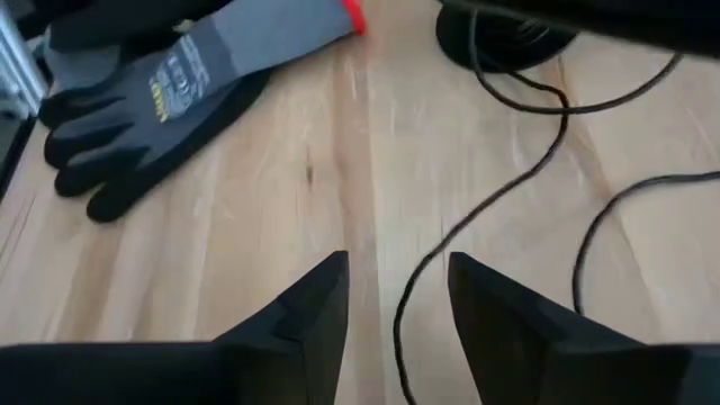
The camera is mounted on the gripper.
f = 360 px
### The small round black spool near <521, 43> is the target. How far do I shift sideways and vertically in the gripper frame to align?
Right by 5.8 cm, then up by 6.6 cm.

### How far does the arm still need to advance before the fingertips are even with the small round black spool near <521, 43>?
Approximately 8.1 cm.

